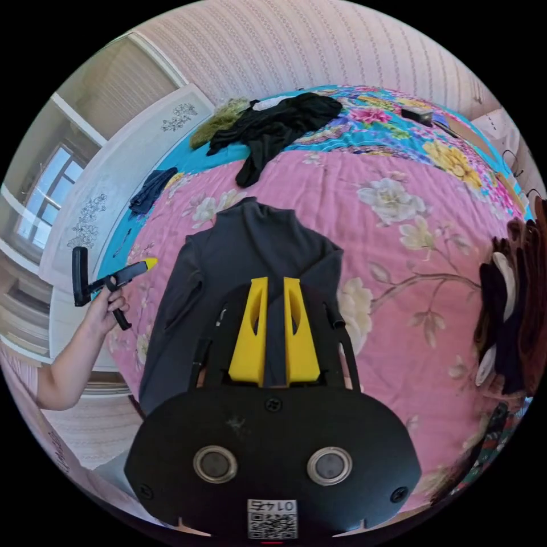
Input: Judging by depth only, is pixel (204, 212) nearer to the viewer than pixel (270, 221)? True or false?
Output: false
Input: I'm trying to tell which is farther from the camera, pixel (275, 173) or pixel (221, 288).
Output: Farther: pixel (275, 173)
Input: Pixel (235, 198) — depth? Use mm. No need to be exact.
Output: Approximately 367 mm.
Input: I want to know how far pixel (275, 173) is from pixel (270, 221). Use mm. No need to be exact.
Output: Best guess: 165 mm.
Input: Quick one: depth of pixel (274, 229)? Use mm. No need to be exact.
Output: It's about 285 mm away.
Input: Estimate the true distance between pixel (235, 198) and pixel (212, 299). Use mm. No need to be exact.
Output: ~253 mm
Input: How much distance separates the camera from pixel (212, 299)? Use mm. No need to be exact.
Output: The camera is 302 mm from pixel (212, 299).
